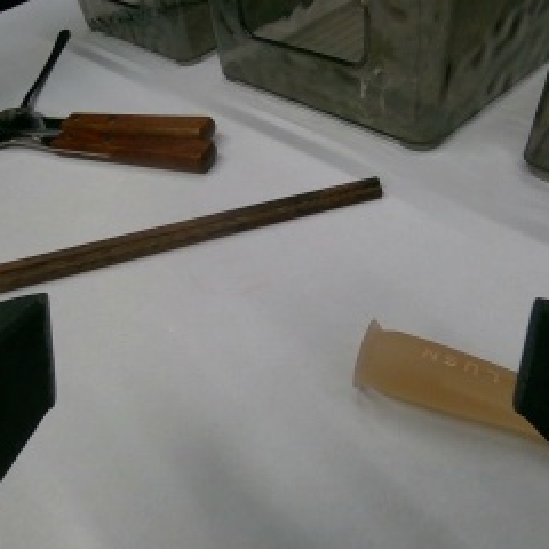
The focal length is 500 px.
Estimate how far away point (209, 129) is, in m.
0.25
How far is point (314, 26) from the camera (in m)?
0.24
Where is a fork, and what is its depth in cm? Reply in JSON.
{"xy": [140, 149], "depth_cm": 25.1}
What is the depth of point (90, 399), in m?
0.17
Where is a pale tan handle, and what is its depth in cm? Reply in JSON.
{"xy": [419, 371], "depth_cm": 13.8}
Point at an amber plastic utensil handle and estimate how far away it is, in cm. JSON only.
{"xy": [188, 154], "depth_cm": 23.9}
